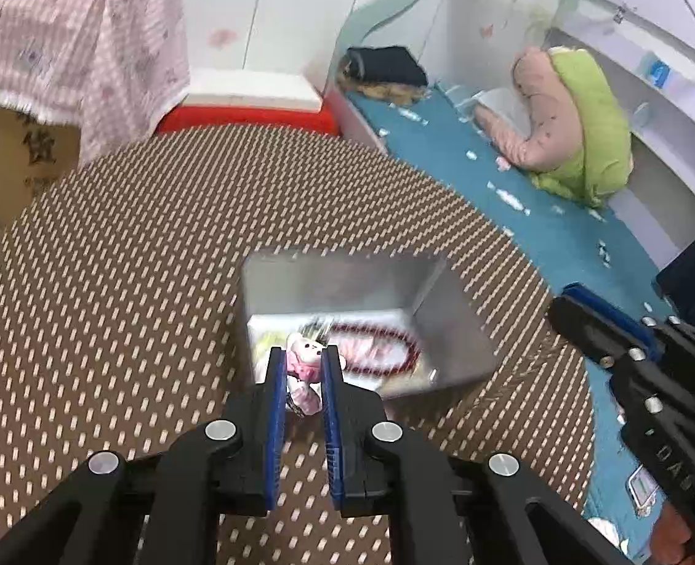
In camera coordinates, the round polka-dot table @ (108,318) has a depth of 22.9 cm.
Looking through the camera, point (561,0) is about 139.3 cm away.
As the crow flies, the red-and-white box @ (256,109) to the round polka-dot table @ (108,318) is 121.2 cm.
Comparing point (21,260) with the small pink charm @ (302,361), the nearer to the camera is the small pink charm @ (302,361).
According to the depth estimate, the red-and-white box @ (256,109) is 124.2 cm from the camera.
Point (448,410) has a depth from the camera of 24.8 cm.
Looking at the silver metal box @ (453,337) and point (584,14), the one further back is point (584,14).
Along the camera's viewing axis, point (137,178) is 32.9 cm out.
